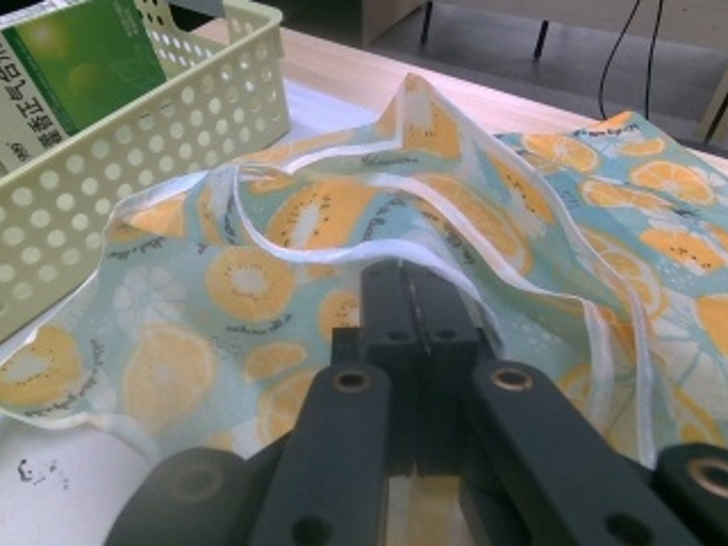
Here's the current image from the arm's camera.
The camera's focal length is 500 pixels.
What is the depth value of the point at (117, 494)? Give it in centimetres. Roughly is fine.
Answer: 21
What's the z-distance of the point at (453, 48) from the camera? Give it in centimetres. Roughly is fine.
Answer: 181
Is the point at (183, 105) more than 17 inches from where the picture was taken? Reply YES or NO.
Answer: NO.
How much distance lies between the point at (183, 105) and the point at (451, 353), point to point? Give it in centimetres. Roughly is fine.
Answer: 26
